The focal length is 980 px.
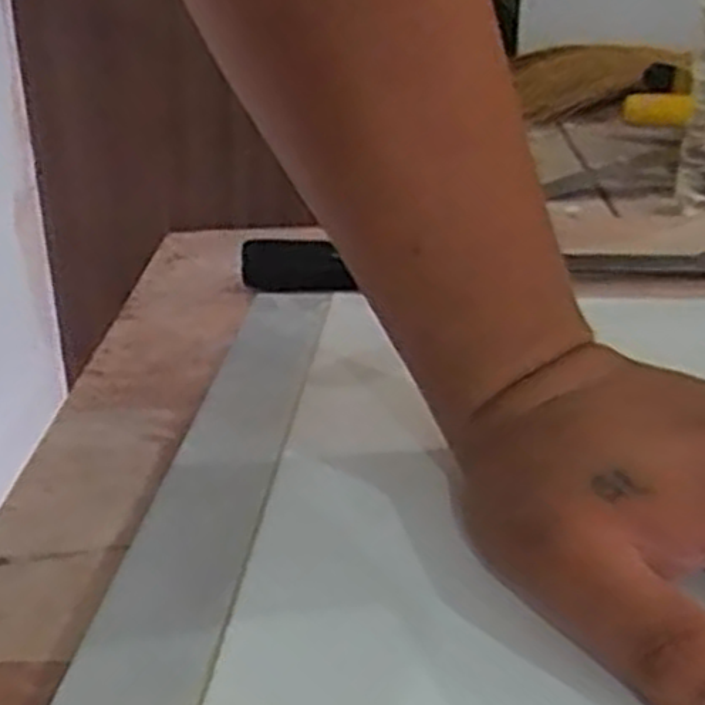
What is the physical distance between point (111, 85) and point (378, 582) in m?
0.493

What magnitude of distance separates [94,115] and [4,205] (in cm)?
10.7

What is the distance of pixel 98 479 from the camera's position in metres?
0.358

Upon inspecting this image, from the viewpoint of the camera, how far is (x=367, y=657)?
24.0 centimetres

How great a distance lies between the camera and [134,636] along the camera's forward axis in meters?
0.246

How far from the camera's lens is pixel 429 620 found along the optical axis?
0.251 meters

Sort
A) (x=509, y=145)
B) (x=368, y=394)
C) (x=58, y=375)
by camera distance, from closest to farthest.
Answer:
(x=509, y=145)
(x=368, y=394)
(x=58, y=375)

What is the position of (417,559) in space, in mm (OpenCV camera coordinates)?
(18, 57, 273)

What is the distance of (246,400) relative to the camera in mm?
364

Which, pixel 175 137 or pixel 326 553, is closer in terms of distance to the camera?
pixel 326 553

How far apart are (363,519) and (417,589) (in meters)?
0.036

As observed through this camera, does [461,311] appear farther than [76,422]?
No

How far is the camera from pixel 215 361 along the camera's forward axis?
446 mm

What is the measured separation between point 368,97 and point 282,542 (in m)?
0.127

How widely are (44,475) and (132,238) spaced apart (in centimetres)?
37.2

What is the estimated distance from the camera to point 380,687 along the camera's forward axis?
9.09 inches

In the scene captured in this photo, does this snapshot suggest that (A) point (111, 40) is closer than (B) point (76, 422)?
No

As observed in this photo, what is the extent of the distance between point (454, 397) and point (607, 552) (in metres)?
0.071

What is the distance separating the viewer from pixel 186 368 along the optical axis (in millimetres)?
437

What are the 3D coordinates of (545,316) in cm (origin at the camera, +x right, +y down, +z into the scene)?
(5.3, -1.0, 27.7)

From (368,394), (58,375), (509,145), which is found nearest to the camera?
(509,145)

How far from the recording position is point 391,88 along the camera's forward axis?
0.873ft

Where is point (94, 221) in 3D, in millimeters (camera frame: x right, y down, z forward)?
(-187, -95, 706)
